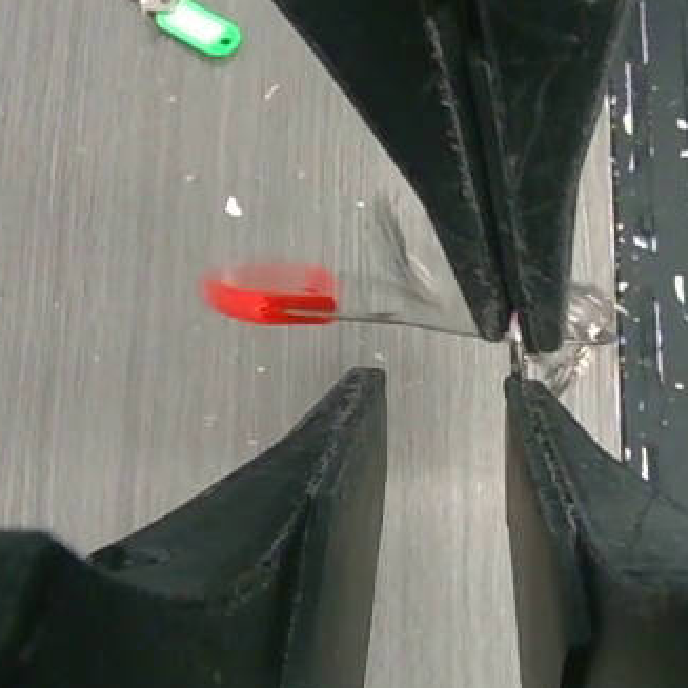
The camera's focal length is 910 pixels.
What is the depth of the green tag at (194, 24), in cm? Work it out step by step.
Actual span ≈ 3.9 cm
Edge pixels: (170, 11), (236, 48)
Span in the image = √((236 − 170)² + (48 − 11)²) = 76 px
Distance from the camera = focal length × actual span ÷ span in the image = 910 × 3.9 ÷ 76 = 46.7 cm
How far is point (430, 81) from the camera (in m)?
0.107
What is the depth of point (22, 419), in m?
0.423
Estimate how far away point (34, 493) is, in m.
0.415
